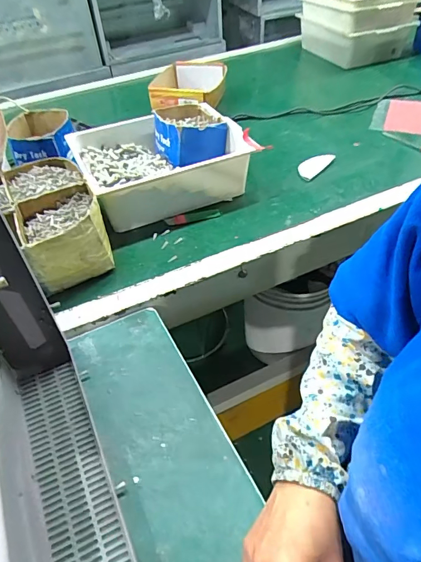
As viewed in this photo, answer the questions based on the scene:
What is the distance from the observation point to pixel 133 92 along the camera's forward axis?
137.3 centimetres

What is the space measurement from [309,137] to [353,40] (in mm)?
444

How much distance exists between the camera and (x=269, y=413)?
1285mm

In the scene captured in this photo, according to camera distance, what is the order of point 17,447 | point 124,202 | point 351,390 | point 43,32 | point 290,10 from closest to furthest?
1. point 351,390
2. point 17,447
3. point 124,202
4. point 43,32
5. point 290,10

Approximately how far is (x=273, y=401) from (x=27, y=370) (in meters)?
0.853

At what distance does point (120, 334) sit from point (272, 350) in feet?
2.623

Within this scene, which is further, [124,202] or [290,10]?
[290,10]

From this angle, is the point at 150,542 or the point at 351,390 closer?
the point at 351,390

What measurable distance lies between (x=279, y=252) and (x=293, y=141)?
1.468 feet

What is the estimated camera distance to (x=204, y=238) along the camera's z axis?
83.7 cm

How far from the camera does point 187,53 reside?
162.6 centimetres

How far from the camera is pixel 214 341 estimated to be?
1499 mm

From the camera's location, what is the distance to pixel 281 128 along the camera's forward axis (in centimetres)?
114.1

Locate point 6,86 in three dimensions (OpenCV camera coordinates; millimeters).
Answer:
(-710, -675, 1441)

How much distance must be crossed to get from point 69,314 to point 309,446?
0.483 meters

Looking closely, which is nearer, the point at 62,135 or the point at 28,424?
the point at 28,424

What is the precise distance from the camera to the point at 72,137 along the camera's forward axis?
0.900 meters

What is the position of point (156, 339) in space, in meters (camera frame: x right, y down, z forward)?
(-0.088, 0.094, 0.669)

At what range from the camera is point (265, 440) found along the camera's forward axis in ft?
4.129

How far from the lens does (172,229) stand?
853 mm

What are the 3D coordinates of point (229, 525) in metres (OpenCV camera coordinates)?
(0.022, 0.285, 0.483)

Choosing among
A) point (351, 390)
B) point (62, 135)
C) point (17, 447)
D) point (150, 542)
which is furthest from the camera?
point (62, 135)

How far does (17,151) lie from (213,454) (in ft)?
2.593
